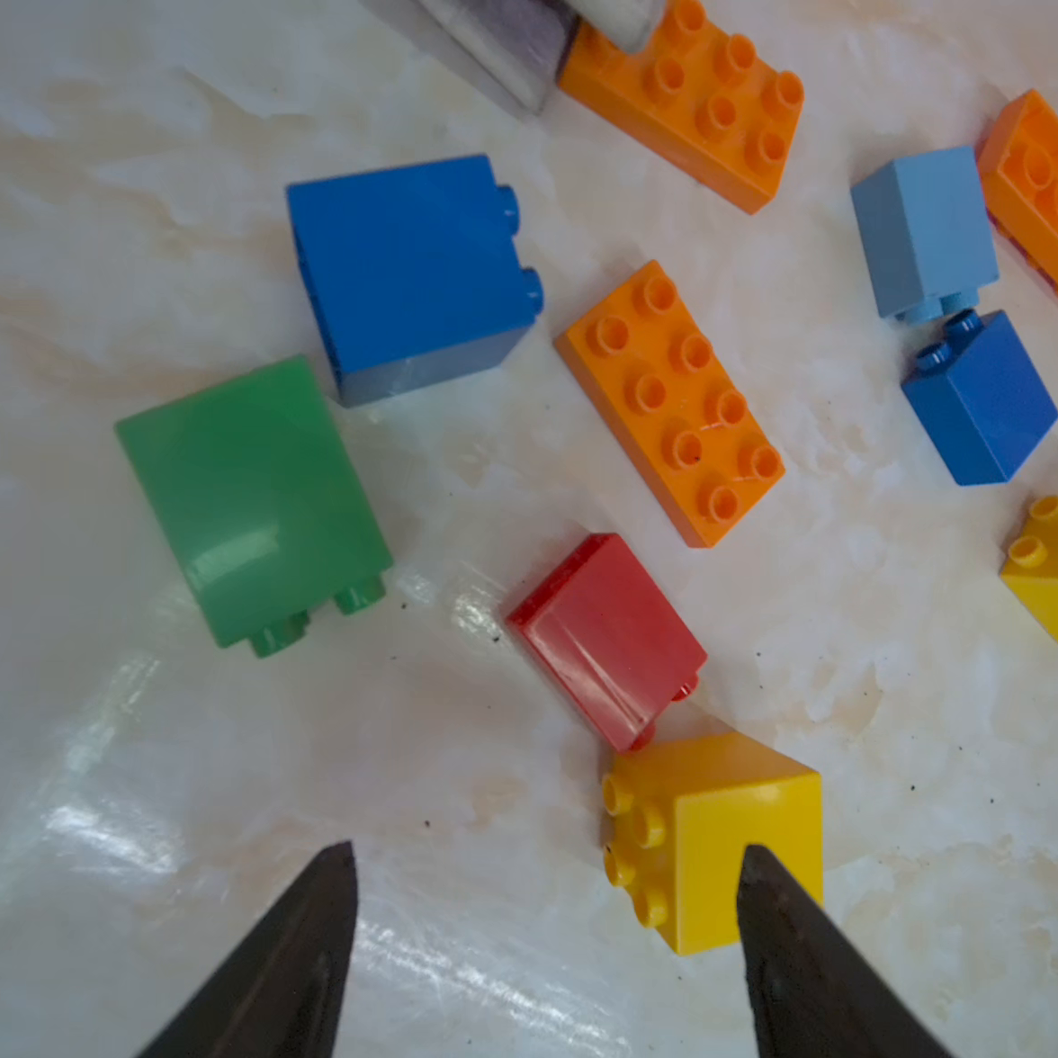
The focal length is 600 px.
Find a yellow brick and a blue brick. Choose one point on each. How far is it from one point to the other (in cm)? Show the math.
Yellow brick: pixel (705, 796), depth: about 13.3 cm
Blue brick: pixel (424, 294), depth: about 11.3 cm
Gap in the image plane: about 11.2 cm
Depth gap = 13.3 - 11.3 = 2.0 cm
Distance = sqrt(gap in the image plane^2 + depth gap^2) = sqrt(11.2^2 + 2.0^2) = 11.4 cm
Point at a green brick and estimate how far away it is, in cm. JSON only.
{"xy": [237, 455], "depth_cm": 10.2}
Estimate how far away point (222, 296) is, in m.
0.13
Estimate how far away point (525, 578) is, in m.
0.15
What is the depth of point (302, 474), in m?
0.10
